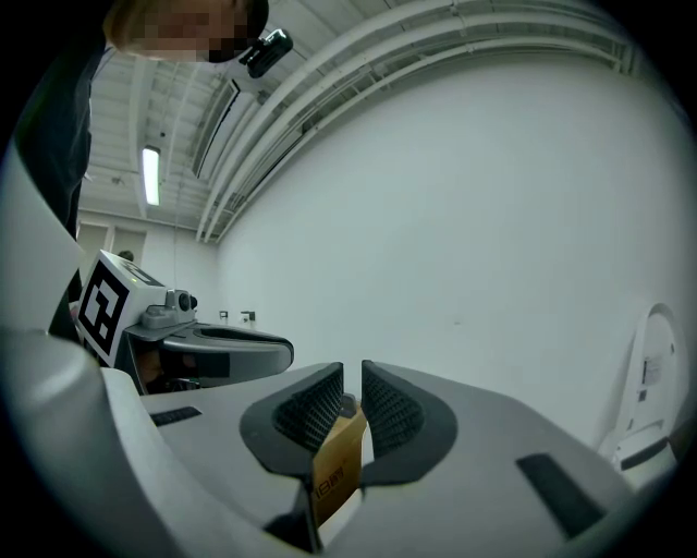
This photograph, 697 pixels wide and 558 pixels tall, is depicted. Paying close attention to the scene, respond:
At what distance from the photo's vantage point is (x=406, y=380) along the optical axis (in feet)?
0.265

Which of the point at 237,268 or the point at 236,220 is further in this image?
the point at 236,220

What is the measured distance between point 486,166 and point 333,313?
1.022 m

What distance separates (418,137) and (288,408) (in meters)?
1.078

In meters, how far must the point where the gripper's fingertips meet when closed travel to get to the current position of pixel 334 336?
0.821

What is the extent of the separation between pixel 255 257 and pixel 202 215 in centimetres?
165.9

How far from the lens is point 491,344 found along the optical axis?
0.457 meters

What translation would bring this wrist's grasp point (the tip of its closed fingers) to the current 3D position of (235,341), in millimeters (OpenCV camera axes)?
(-82, -5, 2)

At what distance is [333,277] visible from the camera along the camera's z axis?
3.028 feet

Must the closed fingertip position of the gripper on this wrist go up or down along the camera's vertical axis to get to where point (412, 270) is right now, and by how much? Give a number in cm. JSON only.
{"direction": "up", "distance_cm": 9.0}

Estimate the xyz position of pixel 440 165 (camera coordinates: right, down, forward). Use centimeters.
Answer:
(41.1, -52.3, 61.1)

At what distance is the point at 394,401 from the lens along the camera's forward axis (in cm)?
7.3

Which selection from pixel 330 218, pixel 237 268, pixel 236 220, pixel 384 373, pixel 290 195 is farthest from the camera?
pixel 236 220

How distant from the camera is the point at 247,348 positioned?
10.6cm

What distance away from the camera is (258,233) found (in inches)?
63.77

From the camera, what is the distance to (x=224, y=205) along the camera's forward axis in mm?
1833

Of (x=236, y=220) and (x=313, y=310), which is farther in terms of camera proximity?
(x=236, y=220)

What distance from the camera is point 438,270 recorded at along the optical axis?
604 mm

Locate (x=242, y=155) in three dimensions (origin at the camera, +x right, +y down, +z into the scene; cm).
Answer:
(-110.6, -127.3, 127.4)

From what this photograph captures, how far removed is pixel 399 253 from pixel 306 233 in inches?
27.12

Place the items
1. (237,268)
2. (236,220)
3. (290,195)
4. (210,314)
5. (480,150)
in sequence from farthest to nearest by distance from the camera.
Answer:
(210,314) > (236,220) > (237,268) > (290,195) > (480,150)

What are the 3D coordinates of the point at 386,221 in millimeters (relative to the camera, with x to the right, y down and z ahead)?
(171, -277, 759)

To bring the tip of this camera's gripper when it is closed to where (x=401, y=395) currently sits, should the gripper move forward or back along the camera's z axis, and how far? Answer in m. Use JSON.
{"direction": "back", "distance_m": 0.037}

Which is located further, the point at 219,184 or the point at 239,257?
the point at 239,257

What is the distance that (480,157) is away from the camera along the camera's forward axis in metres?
0.503

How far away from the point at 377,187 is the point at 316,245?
0.506 meters

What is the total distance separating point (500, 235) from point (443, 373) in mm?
560
